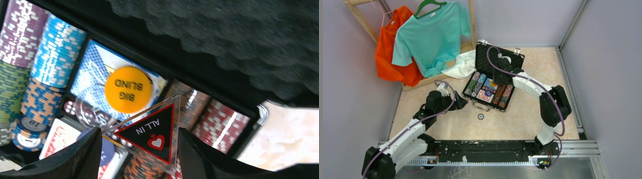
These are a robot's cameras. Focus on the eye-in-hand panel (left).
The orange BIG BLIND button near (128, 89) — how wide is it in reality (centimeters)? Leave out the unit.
5.1
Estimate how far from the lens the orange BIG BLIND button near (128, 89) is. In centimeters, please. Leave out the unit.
19.2
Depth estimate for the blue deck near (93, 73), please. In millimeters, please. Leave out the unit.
202
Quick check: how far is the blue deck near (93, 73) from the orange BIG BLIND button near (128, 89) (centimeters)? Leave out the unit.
4.4
